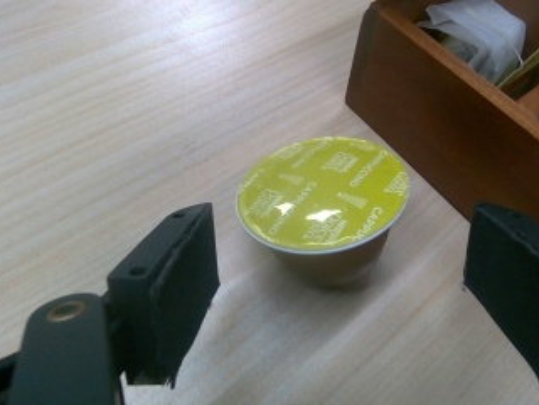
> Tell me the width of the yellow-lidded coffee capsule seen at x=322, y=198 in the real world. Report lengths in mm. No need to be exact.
approx. 53 millimeters
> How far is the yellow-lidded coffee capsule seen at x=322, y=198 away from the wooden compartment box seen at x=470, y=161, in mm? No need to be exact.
approx. 63 millimeters
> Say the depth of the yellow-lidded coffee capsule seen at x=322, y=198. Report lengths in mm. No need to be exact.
approx. 109 millimeters
